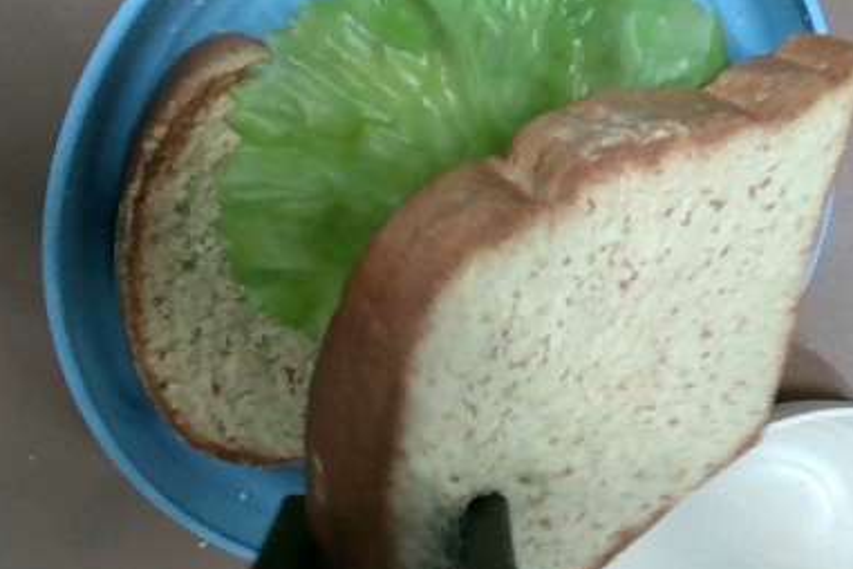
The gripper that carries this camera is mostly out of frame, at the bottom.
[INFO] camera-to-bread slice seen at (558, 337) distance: 142 mm
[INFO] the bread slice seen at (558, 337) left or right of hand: Right
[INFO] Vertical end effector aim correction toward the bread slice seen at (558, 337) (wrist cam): Up
